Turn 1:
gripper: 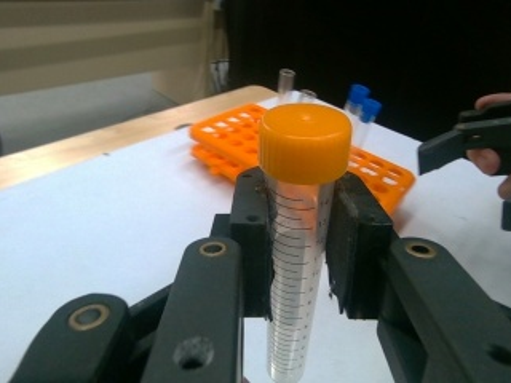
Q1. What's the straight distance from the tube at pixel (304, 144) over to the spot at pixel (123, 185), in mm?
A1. 350mm

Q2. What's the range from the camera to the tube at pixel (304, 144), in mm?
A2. Approximately 80mm.

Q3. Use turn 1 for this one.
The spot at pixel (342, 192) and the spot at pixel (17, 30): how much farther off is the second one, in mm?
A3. The spot at pixel (17, 30) is 1173mm farther back.

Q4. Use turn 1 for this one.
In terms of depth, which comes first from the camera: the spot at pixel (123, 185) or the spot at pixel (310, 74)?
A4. Looks like the spot at pixel (123, 185).

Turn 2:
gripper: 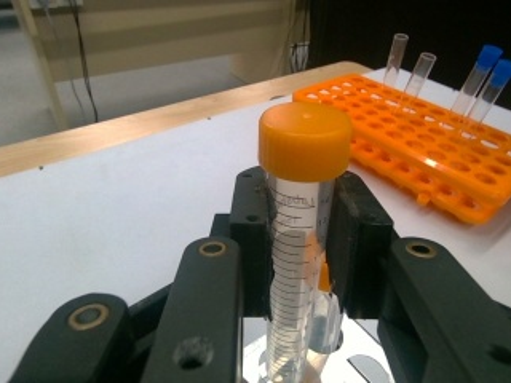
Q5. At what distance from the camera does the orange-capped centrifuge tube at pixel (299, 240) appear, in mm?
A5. I'd say 91mm.

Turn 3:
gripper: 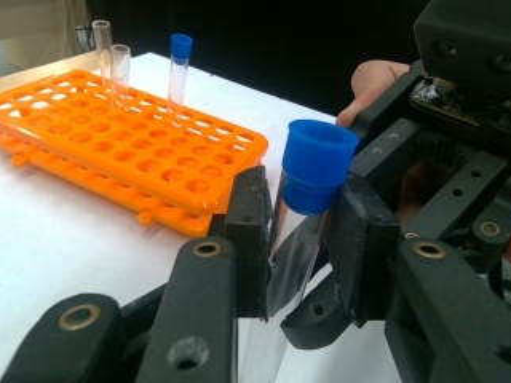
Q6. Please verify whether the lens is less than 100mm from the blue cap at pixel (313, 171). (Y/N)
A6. Y.

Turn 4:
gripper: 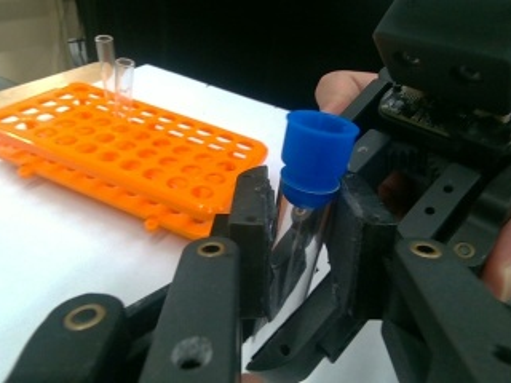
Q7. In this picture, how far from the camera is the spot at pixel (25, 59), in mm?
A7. It's about 1792mm away.

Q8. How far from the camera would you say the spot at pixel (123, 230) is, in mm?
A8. Around 298mm.

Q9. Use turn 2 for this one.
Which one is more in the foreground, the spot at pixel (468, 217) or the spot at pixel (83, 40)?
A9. The spot at pixel (468, 217) is closer to the camera.

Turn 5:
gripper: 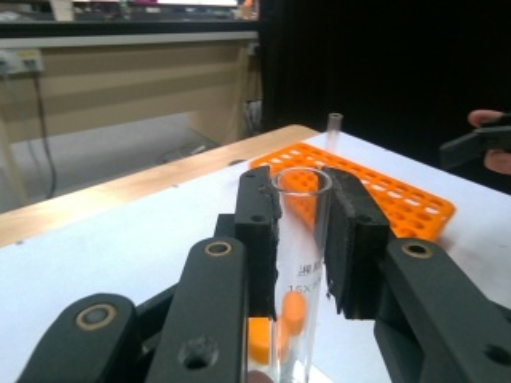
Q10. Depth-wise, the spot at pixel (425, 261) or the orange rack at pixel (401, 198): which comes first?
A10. Going with the spot at pixel (425, 261).

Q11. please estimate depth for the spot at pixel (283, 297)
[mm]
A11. Roughly 95mm.

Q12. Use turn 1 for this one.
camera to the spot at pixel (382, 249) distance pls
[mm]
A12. 78mm.

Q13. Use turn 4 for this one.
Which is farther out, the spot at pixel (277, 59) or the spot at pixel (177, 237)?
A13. The spot at pixel (277, 59) is more distant.

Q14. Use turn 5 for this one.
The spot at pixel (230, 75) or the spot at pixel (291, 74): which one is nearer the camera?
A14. The spot at pixel (291, 74) is nearer.

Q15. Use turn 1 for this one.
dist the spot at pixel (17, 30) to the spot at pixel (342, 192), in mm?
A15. Close to 1584mm.

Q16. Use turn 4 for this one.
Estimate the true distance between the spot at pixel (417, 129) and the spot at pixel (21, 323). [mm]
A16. Around 255mm.

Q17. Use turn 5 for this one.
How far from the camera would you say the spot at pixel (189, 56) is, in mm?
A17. 1709mm from the camera.

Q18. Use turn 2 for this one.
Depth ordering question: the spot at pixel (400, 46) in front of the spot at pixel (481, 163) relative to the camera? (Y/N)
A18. N.

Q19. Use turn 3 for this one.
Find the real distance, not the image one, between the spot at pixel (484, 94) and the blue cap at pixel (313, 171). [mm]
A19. It comes to 83mm.

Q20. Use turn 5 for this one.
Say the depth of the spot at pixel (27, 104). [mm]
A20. Around 1347mm.

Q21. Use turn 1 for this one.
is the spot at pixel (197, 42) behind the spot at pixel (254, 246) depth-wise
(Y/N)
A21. Y.

